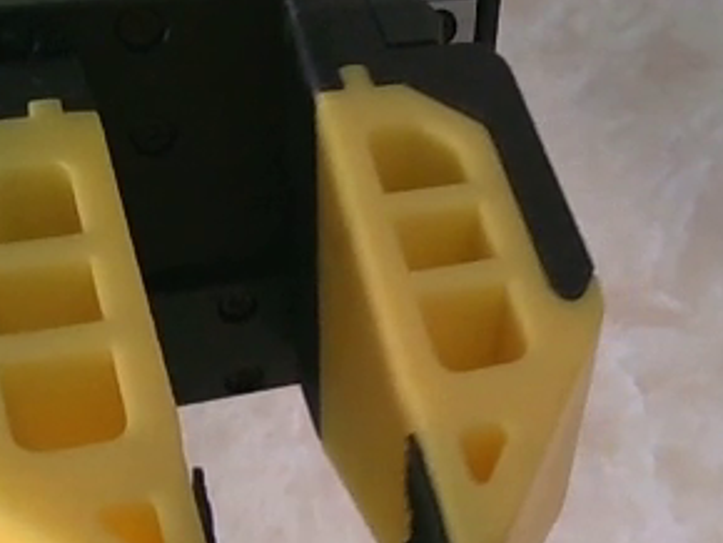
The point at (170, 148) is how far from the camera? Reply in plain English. The camera sees the point at (170, 148) at a depth of 140mm.
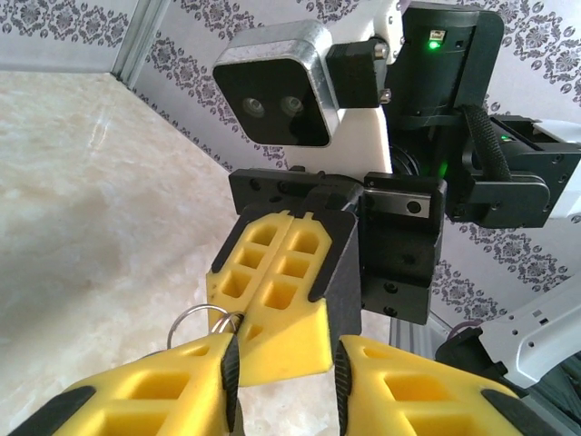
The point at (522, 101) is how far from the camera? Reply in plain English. The camera sees the point at (522, 101) at a depth of 583mm.
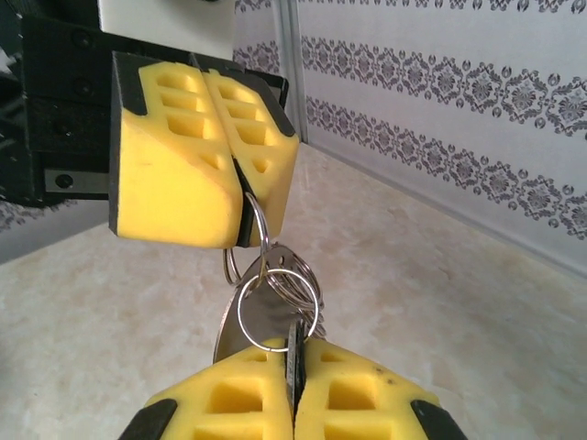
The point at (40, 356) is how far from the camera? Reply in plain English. The camera sees the point at (40, 356) at a depth of 471mm.
